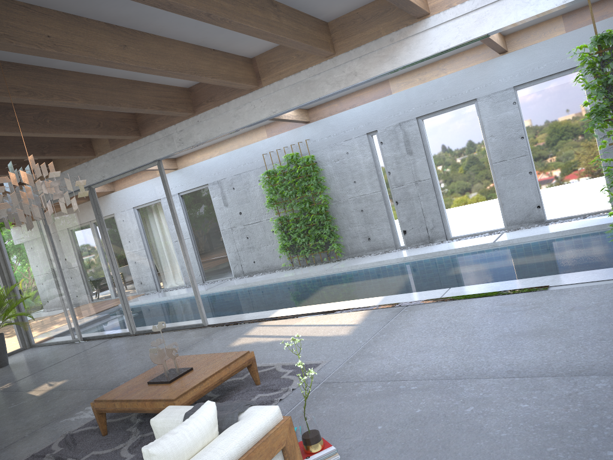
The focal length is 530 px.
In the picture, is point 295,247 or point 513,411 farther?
point 295,247

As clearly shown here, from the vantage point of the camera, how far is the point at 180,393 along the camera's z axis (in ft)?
14.2

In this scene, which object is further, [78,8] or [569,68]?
[569,68]

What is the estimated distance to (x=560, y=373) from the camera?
3.67 m

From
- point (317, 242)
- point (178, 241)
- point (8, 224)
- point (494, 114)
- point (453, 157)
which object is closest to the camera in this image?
point (8, 224)

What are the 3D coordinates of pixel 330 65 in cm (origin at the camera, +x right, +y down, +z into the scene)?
(29, -196, 632)

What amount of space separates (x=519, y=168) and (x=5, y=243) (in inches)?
402

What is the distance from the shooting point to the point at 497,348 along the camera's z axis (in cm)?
441

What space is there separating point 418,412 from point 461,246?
20.3ft

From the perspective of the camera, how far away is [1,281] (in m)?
11.0

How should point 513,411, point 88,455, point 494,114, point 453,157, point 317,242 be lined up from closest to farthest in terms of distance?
point 513,411 < point 88,455 < point 494,114 < point 453,157 < point 317,242

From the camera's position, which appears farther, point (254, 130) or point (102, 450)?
point (254, 130)

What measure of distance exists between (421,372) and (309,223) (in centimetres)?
756

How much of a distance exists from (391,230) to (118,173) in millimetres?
5480

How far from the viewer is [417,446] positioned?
127 inches

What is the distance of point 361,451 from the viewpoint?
131 inches

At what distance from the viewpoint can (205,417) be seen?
9.39 feet

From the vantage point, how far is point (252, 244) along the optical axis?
13.0 metres

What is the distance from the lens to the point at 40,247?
33.8ft

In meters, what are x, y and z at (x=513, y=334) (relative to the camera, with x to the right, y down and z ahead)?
(1.81, 0.91, 4.62)

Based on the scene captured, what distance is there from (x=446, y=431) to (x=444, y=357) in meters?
1.26

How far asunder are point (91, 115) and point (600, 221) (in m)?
7.86

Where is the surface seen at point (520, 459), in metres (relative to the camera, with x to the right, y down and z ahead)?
(1.14, 1.22, 2.82)
